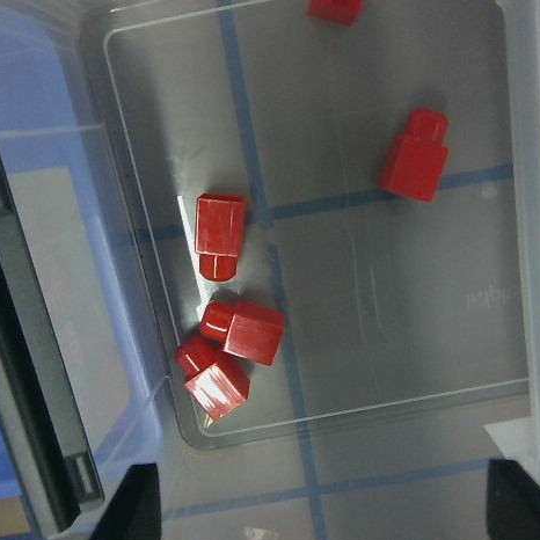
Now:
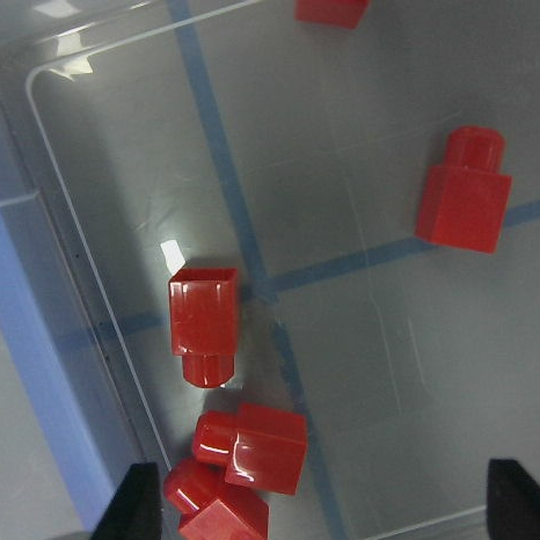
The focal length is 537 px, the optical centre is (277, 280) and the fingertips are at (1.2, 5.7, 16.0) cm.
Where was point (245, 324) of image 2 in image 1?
[247, 242]
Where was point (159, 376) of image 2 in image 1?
[178, 273]
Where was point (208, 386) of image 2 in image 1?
[216, 279]
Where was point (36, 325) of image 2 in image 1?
[98, 222]
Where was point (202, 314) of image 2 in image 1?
[218, 224]
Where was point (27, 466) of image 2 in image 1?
[93, 309]
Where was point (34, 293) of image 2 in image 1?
[97, 199]
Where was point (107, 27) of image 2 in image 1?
[167, 4]
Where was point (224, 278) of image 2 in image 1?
[237, 201]
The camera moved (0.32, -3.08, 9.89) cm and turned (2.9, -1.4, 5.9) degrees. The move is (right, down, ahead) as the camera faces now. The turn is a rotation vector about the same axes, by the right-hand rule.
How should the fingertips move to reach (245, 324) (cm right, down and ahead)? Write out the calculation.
In image 1: (247, 242)
Lens distortion: small
Corrected for the turn = (247, 242) rotated by (-2.9, 1.4, -5.9) degrees = (258, 272)
Disparity in y = 272 − 324 = -52 px
Pixels from centre = 272 − 280 = -8 px
Depth = (focal length × move down − pixels from centre × move ahead) ÷ disparity = (537 × (-3.08) − (-8) × 9.89) ÷ (-52) = (-1653.96 − (-79.12)) ÷ (-52) = -1574.84 ÷ (-52) = 30.3 cm
Right of the camera = (x − centre x) × depth ÷ focal length = (245 − 277) × 30.3 ÷ 537 = -1.8 cm
Down from the camera = (y − centre y) × depth ÷ focal length = (324 − 280) × 30.3 ÷ 537 = 2.5 cm
From the fingertips = (right, down, depth) − fingertips = (-1.8, 2.5, 30.3) − (1.2, 5.7, 16.0) = (-3.0, -3.2, 14.3) cm
Is that point where the fingertips would close? no
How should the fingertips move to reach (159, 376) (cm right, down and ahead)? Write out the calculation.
In image 1: (178, 273)
Lens distortion: small
Corrected for the turn = (178, 273) rotated by (-2.9, 1.4, -5.9) degrees = (193, 310)
Disparity in y = 310 − 376 = -66 px
Pixels from centre = 310 − 280 = 30 px
Depth = (focal length × move down − pixels from centre × move ahead) ÷ disparity = (537 × (-3.08) − 30 × 9.89) ÷ (-66) = (-1653.96 − 296.7) ÷ (-66) = -1950.66 ÷ (-66) = 29.6 cm
Right of the camera = (x − centre x) × depth ÷ focal length = (159 − 277) × 29.6 ÷ 537 = -6.5 cm
Down from the camera = (y − centre y) × depth ÷ focal length = (376 − 280) × 29.6 ÷ 537 = 5.3 cm
From the fingertips = (right, down, depth) − fingertips = (-6.5, 5.3, 29.6) − (1.2, 5.7, 16.0) = (-7.7, -0.4, 13.6) cm
Is that point where the fingertips would close? no
